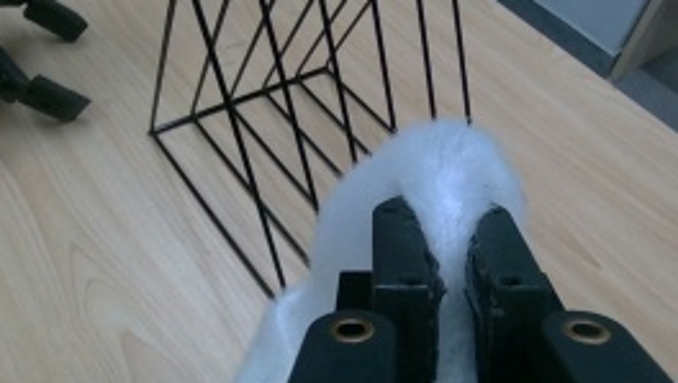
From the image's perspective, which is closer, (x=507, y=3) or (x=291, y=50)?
(x=291, y=50)

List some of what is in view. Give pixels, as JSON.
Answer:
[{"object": "beanie", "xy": [450, 173]}]

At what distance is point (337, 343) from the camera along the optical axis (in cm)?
6.8

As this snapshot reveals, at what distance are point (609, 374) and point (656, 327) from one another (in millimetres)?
351

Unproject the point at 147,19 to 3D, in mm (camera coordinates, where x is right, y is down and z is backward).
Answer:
(-169, -153, -518)

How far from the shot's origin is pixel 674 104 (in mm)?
1470

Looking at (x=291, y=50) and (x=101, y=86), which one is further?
(x=291, y=50)

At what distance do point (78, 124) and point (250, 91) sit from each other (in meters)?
0.13

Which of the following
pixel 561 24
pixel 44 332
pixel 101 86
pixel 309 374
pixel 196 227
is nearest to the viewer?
pixel 309 374

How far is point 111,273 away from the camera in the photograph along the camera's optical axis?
350 mm

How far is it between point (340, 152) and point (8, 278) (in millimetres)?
227

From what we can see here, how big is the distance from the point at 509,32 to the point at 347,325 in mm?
544

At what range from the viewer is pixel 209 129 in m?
0.43

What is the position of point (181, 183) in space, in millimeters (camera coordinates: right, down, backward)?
(-108, -5, -399)

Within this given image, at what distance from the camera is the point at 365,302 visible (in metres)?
0.09

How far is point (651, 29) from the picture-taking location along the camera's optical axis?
140.8cm

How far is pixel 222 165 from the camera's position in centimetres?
41.4

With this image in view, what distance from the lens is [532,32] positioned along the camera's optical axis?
560 millimetres
